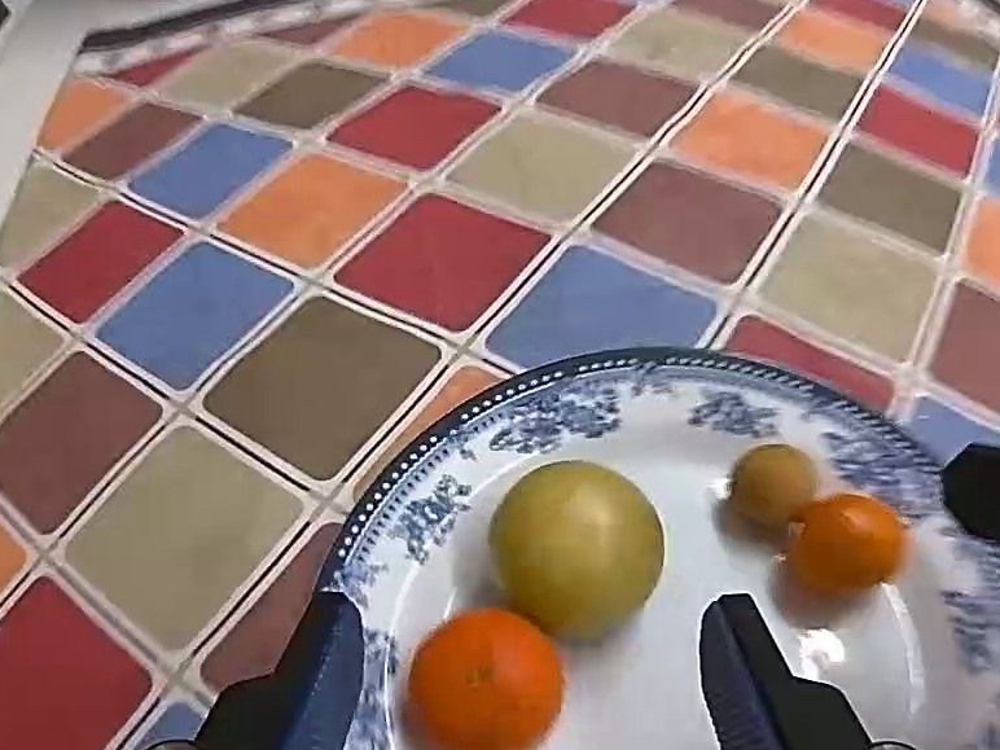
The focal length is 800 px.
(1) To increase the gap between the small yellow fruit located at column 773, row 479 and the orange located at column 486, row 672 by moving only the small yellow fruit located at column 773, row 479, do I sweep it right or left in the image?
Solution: right
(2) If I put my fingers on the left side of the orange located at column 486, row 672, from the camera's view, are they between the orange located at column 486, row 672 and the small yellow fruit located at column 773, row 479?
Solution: no
